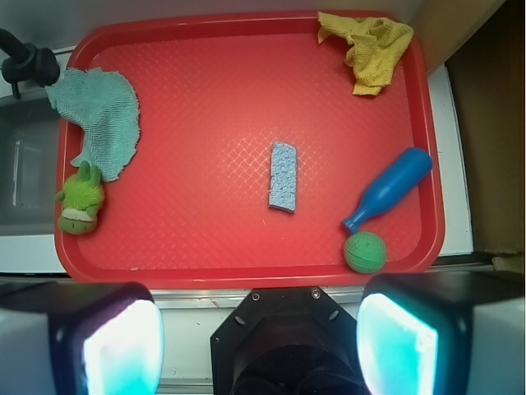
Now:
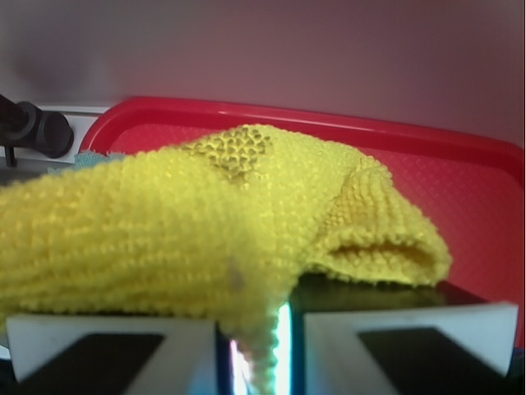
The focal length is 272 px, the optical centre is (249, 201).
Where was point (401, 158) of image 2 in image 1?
[309, 35]
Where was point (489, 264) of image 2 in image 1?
[385, 99]
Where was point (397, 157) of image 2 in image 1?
[306, 35]
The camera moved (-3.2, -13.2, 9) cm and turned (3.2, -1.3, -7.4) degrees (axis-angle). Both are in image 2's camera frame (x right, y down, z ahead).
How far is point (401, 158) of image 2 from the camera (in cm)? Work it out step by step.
Match in image 1: (309, 35)
Lens distortion: too large to triangulate
Depth by eye ≈ 23.7 cm
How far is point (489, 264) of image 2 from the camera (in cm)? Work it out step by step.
Match in image 1: (385, 99)
Lens distortion: too large to triangulate
Depth by eye ≈ 21.5 cm
